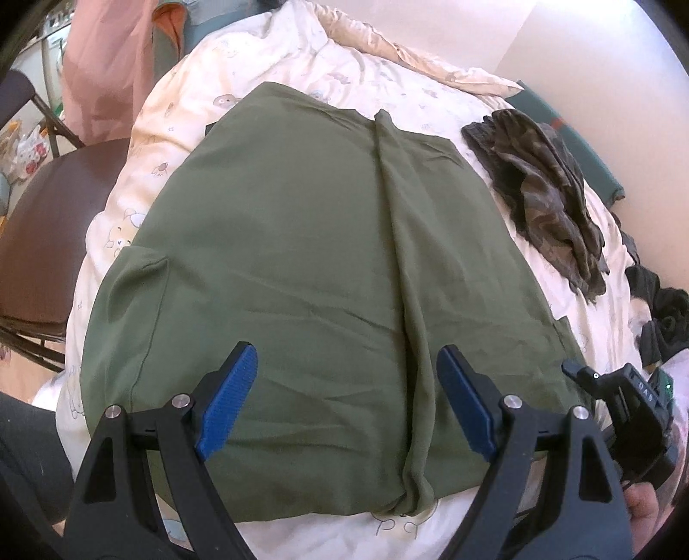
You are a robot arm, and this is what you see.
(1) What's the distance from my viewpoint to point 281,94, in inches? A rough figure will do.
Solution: about 12 inches
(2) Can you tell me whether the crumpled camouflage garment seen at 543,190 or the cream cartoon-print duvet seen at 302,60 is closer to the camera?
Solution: the crumpled camouflage garment
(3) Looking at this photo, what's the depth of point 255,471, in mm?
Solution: about 107 millimetres
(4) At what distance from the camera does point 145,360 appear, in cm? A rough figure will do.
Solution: about 11 centimetres
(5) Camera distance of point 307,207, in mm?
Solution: about 212 millimetres
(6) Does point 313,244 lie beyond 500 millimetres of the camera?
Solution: no
